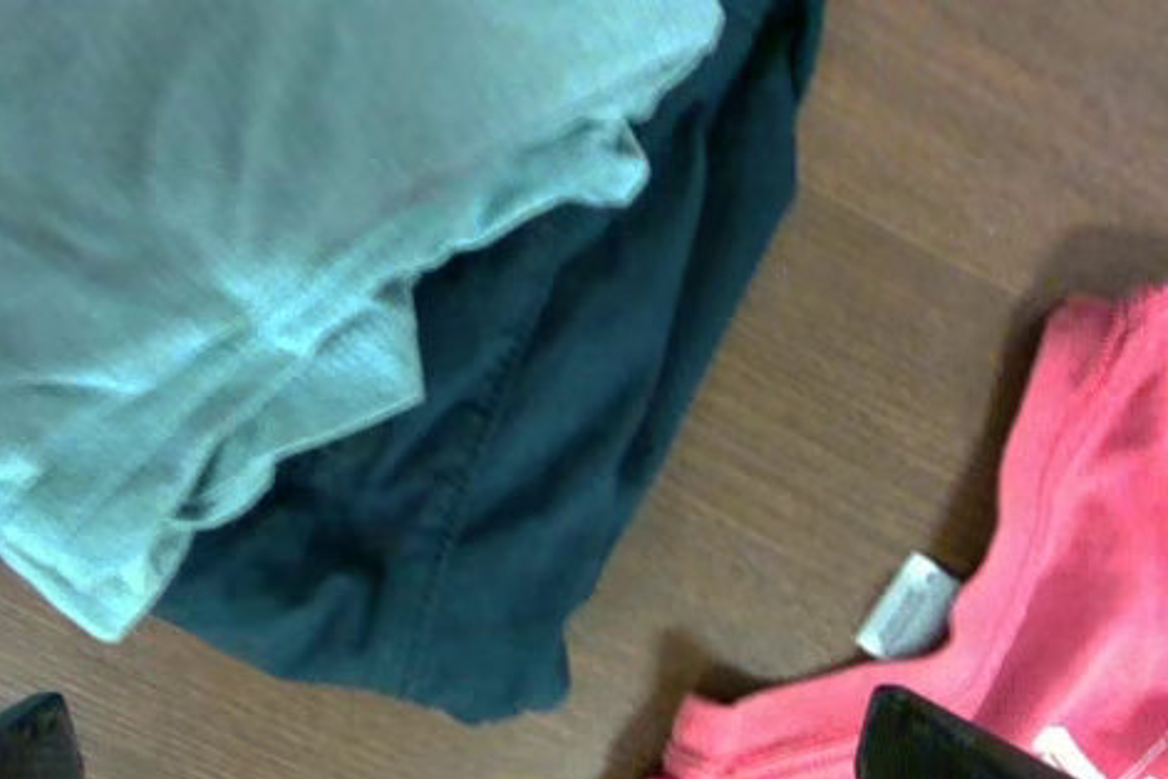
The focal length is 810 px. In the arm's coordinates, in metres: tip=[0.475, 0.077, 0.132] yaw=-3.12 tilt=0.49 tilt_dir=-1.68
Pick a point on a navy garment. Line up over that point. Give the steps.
Navy garment: pixel (400, 579)
Spot straight below the gripper: (442, 603)
Error right in the picture ≈ -0.011 m
Error up in the picture ≈ 0.005 m
Picture right, in the arm's axes = (cos(yaw), sin(yaw)) = (cos(-3.12), sin(-3.12)) = (-1.000, -0.022)
Picture up, in the arm's axes = (-sin(yaw), cos(yaw)) = (0.022, -1.000)
Move = error right · picture right + error up · picture up = -0.011 · (-1.000, -0.022) + 0.005 · (0.022, -1.000) = (0.011, -0.005) m
Target = tip + move = (0.475, 0.077) + (0.011, -0.005) = (0.486, 0.072) m
Distance to move = √(0.011² + (-0.005)²) = 0.012 m
Lined up before moving (within 0.02 m)? 0.012 < 0.02, so yes
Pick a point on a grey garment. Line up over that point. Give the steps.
Grey garment: pixel (68, 222)
Spot straight below the gripper: (442, 603)
Error right in the picture ≈ -0.068 m
Error up in the picture ≈ 0.073 m
Picture right, in the arm's axes = (cos(yaw), sin(yaw)) = (cos(-3.12), sin(-3.12)) = (-1.000, -0.022)
Picture up, in the arm's axes = (-sin(yaw), cos(yaw)) = (0.022, -1.000)
Move = error right · picture right + error up · picture up = -0.068 · (-1.000, -0.022) + 0.073 · (0.022, -1.000) = (0.070, -0.072) m
Target = tip + move = (0.475, 0.077) + (0.070, -0.072) = (0.545, 0.005) m
Distance to move = √(0.070² + (-0.072)²) = 0.100 m
Lined up before moving (within 0.02 m)? 0.100 ≥ 0.02, so no
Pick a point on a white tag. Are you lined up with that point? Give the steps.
White tag: pixel (906, 623)
Spot straight below the gripper: (442, 603)
Error right in the picture ≈ 0.143 m
Error up in the picture ≈ -0.014 m
Picture right, in the arm's axes = (cos(yaw), sin(yaw)) = (cos(-3.12), sin(-3.12)) = (-1.000, -0.022)
Picture up, in the arm's axes = (-sin(yaw), cos(yaw)) = (0.022, -1.000)
Move = error right · picture right + error up · picture up = 0.143 · (-1.000, -0.022) + (-0.014) · (0.022, -1.000) = (-0.143, 0.011) m
Target = tip + move = (0.475, 0.077) + (-0.143, 0.011) = (0.332, 0.088) m
Distance to move = √((-0.143)² + 0.011²) = 0.143 m
Lined up (within 0.02 m)? 0.143 ≥ 0.02, so no
